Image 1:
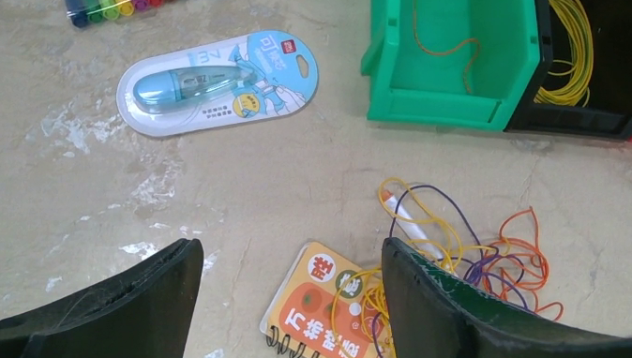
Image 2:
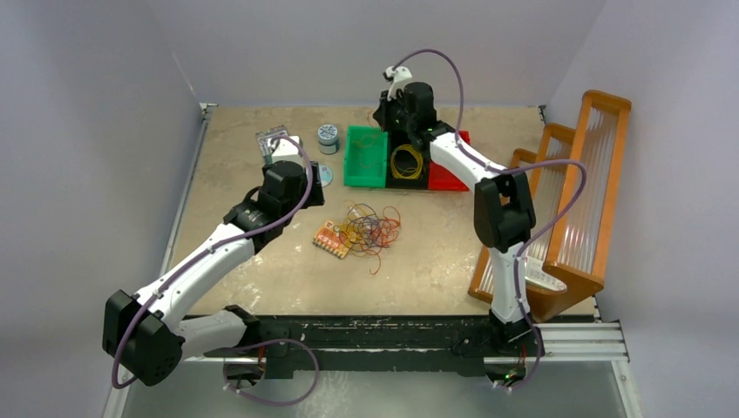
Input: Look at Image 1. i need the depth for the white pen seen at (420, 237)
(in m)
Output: 0.341
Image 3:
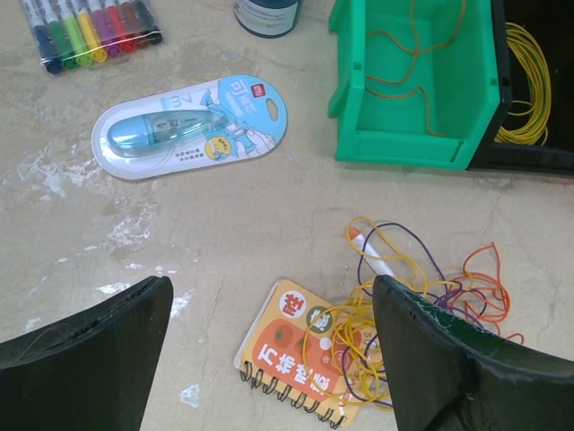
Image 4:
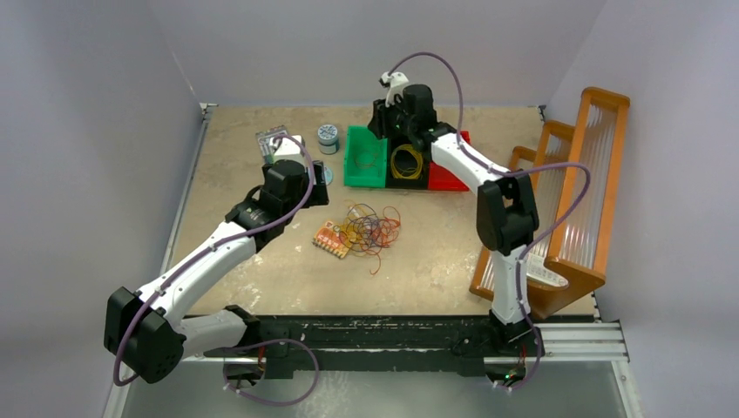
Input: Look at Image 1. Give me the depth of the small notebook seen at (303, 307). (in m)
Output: 0.308
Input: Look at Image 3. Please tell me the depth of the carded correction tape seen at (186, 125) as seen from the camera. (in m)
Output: 0.322
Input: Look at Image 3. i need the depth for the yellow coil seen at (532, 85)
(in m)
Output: 0.394
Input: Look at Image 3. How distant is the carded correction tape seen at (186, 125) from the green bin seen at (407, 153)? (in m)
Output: 0.187
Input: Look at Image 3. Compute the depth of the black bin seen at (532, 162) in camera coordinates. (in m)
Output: 0.343
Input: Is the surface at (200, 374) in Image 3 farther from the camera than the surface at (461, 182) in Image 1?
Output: no
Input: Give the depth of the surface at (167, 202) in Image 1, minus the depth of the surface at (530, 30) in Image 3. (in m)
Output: -0.084
